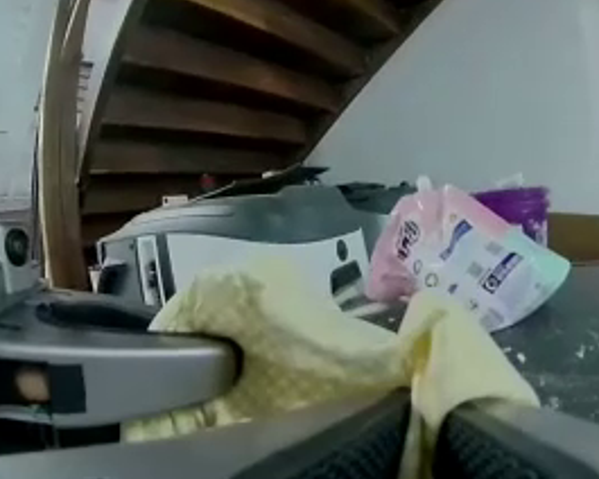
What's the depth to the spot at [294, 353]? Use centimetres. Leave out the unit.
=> 13.8
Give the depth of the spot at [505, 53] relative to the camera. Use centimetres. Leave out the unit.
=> 123.6
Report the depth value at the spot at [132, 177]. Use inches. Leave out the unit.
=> 70.0
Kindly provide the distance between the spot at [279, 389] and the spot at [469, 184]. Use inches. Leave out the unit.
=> 61.7
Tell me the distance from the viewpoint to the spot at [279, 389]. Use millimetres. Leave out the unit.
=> 140
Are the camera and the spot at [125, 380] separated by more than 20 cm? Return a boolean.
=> False
